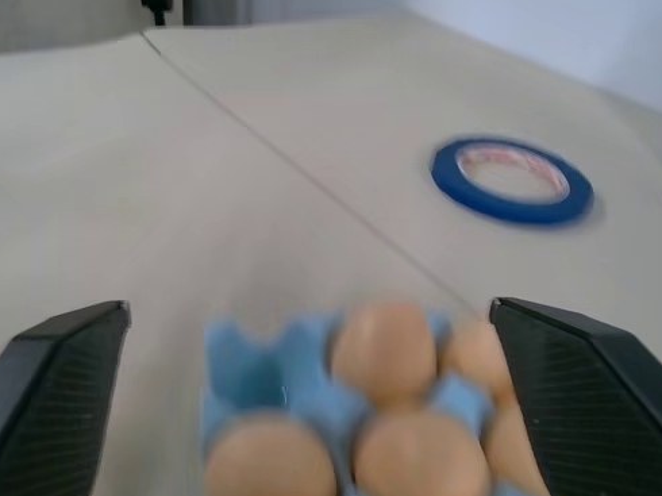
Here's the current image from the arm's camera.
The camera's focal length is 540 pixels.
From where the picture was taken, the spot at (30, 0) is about 81.8 cm away.
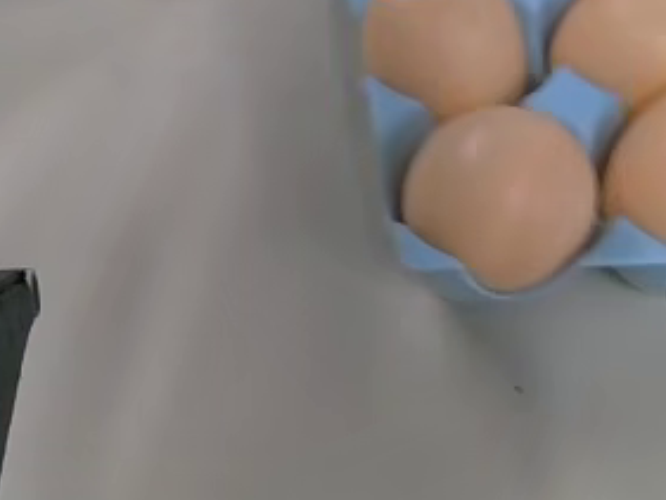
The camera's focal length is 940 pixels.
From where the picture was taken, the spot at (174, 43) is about 29.0 cm away.
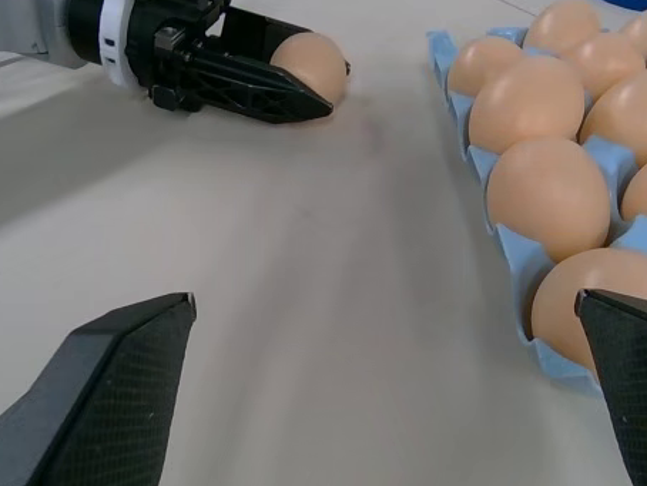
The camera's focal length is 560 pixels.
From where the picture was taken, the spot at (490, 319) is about 19.6 cm away.
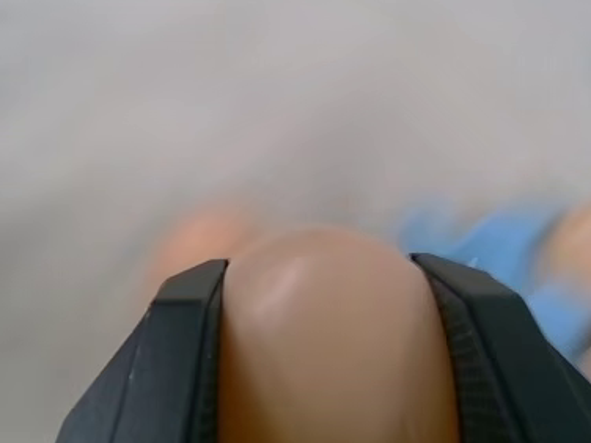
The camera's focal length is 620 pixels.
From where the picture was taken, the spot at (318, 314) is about 7.7 cm away.
